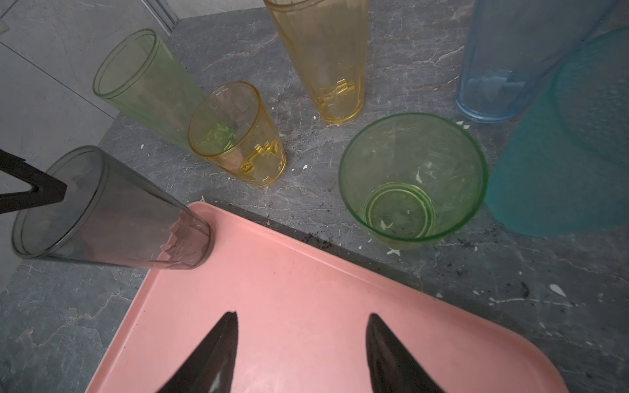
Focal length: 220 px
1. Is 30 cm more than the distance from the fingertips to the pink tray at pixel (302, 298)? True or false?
true
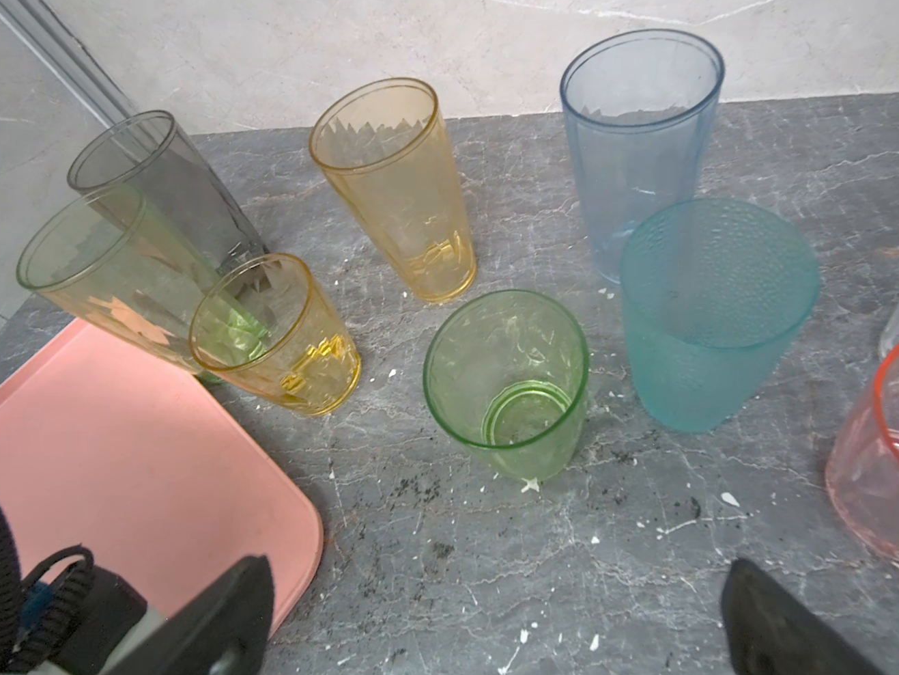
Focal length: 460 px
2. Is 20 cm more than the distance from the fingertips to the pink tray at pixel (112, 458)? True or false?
false
